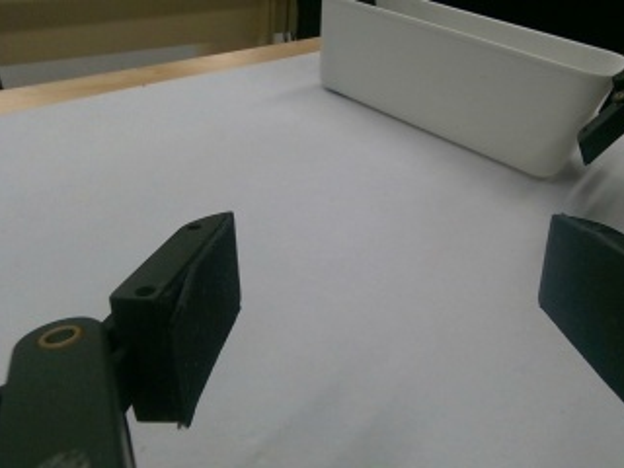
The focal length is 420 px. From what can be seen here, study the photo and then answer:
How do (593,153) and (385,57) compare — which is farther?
(385,57)

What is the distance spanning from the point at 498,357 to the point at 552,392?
2.9cm

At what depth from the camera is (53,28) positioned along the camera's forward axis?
1.298 metres

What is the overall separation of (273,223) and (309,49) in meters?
0.418

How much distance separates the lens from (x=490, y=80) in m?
0.335

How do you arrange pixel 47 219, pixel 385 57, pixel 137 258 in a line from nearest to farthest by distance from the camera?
pixel 137 258
pixel 47 219
pixel 385 57

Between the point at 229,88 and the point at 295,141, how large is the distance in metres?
0.124

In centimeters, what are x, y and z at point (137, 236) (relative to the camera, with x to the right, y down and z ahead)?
(-10.1, 0.2, 25.5)

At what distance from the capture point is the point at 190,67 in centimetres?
53.2

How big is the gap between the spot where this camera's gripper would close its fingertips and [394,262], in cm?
14.9

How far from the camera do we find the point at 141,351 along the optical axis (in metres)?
0.071

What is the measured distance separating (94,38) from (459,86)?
1.396 metres

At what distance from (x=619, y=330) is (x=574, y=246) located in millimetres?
19

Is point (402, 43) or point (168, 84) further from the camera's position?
point (168, 84)

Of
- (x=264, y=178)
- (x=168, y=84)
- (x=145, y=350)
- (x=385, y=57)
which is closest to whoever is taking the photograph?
(x=145, y=350)

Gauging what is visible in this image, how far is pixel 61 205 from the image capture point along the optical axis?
27.1 centimetres

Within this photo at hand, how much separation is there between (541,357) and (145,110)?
0.361 metres

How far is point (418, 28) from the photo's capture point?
35.5cm

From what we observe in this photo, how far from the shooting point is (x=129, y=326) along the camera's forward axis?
0.070 meters

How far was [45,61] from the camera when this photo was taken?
1.330m

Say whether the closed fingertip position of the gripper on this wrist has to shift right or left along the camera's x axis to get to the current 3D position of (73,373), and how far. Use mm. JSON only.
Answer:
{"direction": "left", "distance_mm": 51}

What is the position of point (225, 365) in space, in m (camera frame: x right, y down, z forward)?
(-0.038, 0.059, 0.193)

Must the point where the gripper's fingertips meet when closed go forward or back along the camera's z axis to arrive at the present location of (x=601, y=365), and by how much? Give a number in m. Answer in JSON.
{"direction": "back", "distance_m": 0.031}

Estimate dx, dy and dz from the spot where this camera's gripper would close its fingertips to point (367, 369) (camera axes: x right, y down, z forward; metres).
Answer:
(0.007, 0.061, 0.085)

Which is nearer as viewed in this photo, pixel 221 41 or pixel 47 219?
pixel 47 219

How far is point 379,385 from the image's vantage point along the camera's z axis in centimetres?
19.0

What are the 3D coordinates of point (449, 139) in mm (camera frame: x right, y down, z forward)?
(127, -87, 382)
